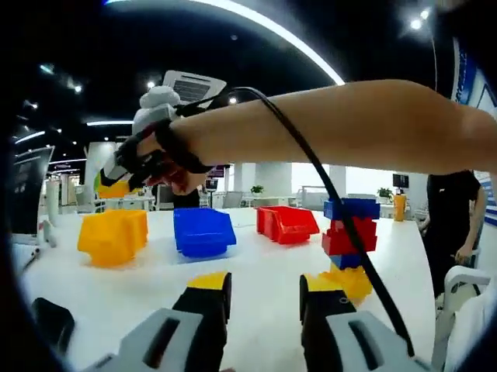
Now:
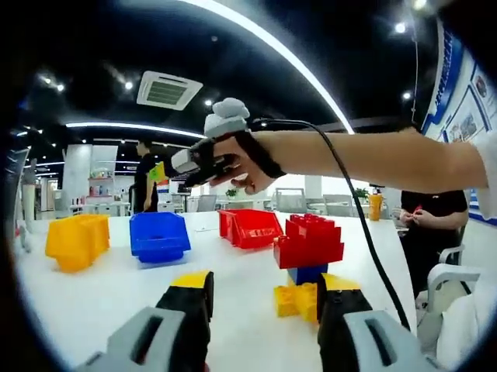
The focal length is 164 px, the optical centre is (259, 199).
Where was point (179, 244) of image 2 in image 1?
[224, 239]
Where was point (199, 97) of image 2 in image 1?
[224, 95]
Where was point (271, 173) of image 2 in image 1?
moved
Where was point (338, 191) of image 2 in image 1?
[361, 190]
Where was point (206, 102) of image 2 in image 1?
[230, 100]
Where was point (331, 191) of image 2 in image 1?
[355, 189]
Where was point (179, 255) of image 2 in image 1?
[223, 249]
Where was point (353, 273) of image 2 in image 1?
[382, 267]
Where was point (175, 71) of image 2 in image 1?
[196, 70]
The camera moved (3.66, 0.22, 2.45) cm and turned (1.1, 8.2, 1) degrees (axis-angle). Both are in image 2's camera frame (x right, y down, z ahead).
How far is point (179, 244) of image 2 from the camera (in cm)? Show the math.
In image 1: (224, 239)
Lens distortion: too large to triangulate
Estimated depth ~ 26.2 cm
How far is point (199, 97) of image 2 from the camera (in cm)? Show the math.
In image 1: (224, 95)
Lens distortion: too large to triangulate
Estimated depth ~ 253.5 cm
